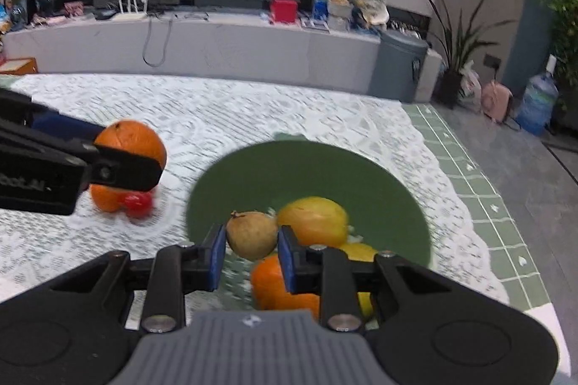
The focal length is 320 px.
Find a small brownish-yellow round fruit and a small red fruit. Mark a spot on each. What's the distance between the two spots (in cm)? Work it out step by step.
Small brownish-yellow round fruit: at (252, 234), depth ~ 13.7 cm
Small red fruit: at (139, 203), depth ~ 30.8 cm
Offset in the image plane ~ 11.8 cm
Depth offset = 30.8 - 13.7 = 17.1 cm
Total distance = sqrt(offset in the image plane**2 + depth offset**2) = sqrt(11.8**2 + 17.1**2) = 20.8 cm
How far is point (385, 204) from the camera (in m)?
0.28
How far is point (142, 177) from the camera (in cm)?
15.2
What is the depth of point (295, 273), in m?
0.10
